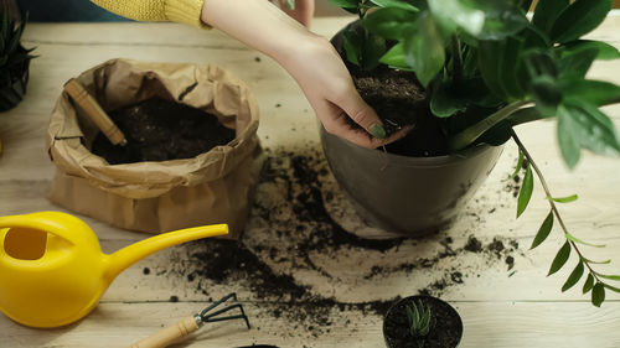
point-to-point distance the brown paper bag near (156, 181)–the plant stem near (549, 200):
50.7 cm
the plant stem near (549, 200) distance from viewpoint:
104.5 cm
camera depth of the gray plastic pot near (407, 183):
115.0 cm
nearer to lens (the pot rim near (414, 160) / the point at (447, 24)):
the point at (447, 24)
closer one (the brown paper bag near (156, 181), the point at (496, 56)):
the point at (496, 56)
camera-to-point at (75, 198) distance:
129.2 cm
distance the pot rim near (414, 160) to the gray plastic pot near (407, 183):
5.2 cm
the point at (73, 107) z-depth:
131.0 cm
